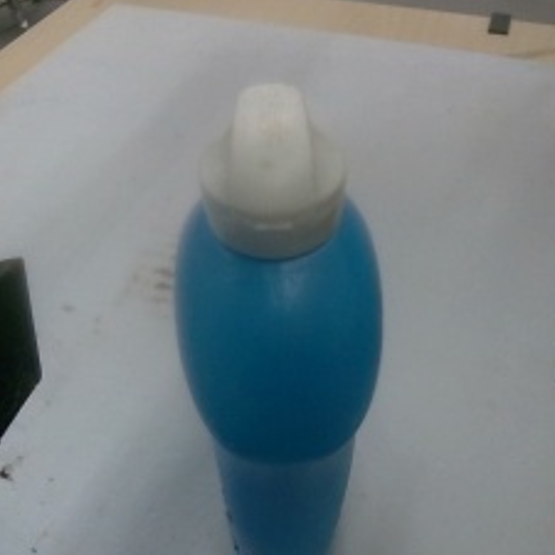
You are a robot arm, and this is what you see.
Question: the white cap, width
Answer: 3.1 centimeters

Question: Where along the depth axis is the bottle, counting from the camera?
Answer: 11.8 centimeters

Question: Range to the white cap?
Answer: 11.1 centimeters

Question: What is the true 3D distance from the white cap located at (x=275, y=166) to the bottle located at (x=277, y=297)?
Answer: 2.8 centimeters

